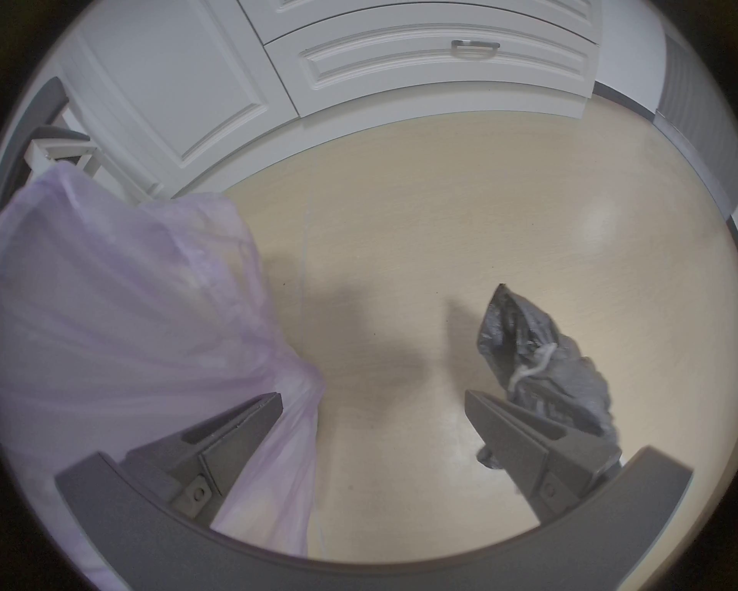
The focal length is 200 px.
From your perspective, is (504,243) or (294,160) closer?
(504,243)

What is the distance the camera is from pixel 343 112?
1.135 feet

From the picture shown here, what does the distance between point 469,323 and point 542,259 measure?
0.124 m

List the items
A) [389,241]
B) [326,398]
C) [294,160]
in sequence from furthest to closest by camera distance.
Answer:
[294,160] → [389,241] → [326,398]

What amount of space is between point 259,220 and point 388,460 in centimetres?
42.5

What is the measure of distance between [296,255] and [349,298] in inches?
4.52

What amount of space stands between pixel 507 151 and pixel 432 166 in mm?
154

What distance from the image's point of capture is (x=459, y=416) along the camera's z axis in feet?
0.507

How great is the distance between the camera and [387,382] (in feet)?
0.608

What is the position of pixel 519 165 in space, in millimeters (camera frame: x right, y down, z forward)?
(249, -216, 245)

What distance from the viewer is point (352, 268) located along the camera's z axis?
0.803ft

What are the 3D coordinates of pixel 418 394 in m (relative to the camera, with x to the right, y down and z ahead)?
(0.047, 0.092, 0.173)

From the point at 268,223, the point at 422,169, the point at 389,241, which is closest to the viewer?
the point at 389,241

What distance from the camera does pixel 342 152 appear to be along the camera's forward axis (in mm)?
369

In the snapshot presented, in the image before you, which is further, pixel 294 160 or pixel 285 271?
pixel 294 160

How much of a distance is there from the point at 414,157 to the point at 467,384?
352 millimetres

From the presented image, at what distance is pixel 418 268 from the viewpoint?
0.221 metres

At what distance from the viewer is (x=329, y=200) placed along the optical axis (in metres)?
0.308

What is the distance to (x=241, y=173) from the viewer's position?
1.442ft

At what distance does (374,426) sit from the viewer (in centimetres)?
17.2

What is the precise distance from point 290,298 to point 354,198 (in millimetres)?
179

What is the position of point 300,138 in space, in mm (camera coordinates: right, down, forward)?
(-165, -380, 389)

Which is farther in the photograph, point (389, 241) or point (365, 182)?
point (365, 182)
